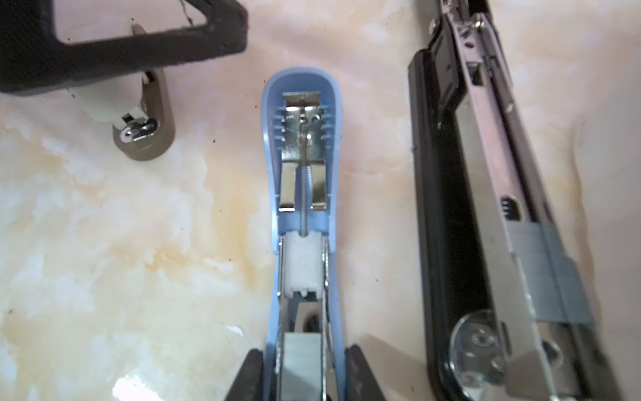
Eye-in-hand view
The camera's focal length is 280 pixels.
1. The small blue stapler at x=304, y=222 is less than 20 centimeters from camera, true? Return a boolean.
True
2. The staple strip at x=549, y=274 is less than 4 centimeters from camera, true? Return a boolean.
False
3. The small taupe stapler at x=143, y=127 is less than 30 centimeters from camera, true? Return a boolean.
True
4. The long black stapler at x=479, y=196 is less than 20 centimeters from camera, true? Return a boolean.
True
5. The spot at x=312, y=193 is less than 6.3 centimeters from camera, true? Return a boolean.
False
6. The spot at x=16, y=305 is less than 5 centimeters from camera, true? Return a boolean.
False
